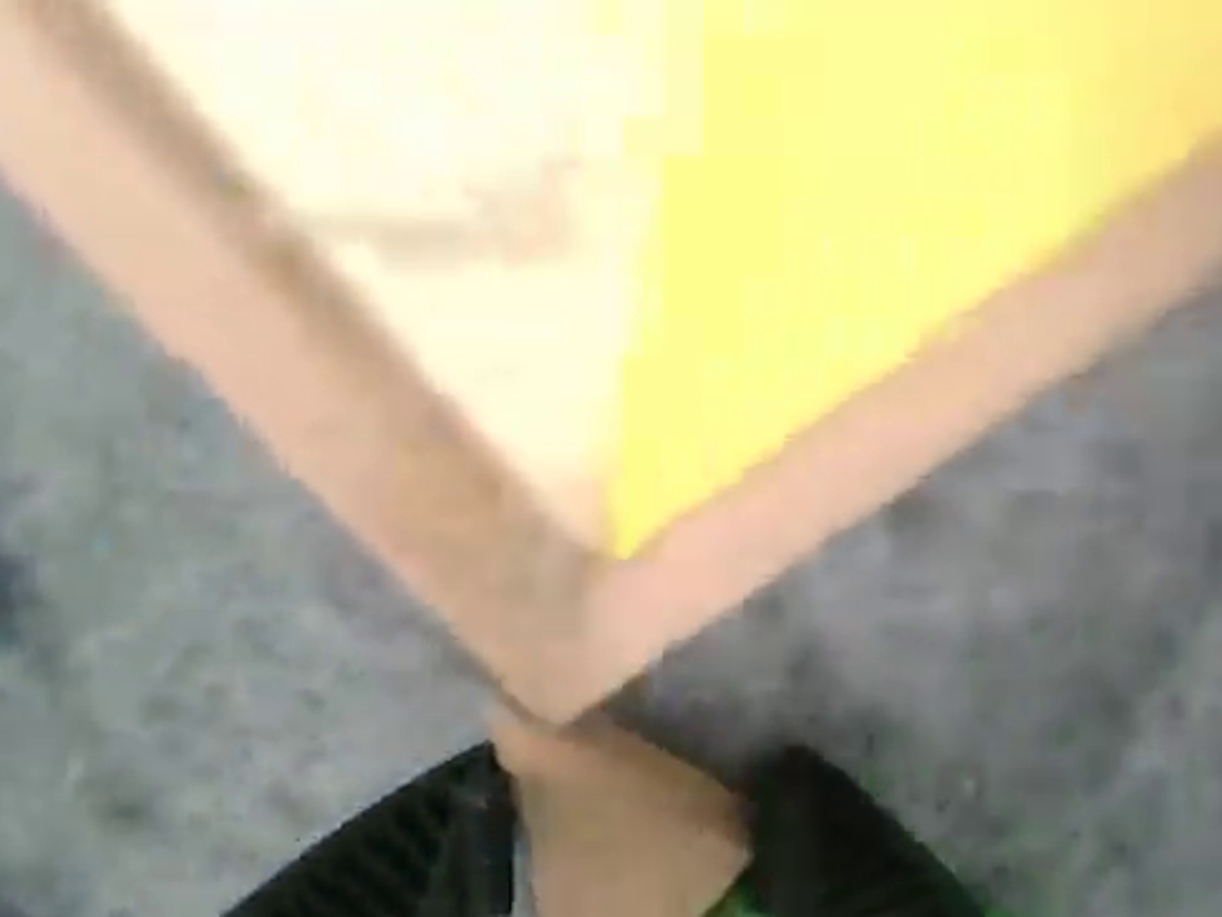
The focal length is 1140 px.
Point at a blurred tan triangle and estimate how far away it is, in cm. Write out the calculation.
Location: (621, 855)
Endpoints: (528, 874), (744, 822)
Apparent size = sqrt((744 - 528)^2 + (874 - 822)^2) = 222 px
True size ≈ 2.4 cm
Distance from the camera = focal length * true size / apparent size = 1140 * 2.4 / 222 = 12.3 cm
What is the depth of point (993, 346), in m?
0.098
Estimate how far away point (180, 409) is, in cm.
10.7
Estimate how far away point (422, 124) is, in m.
0.093
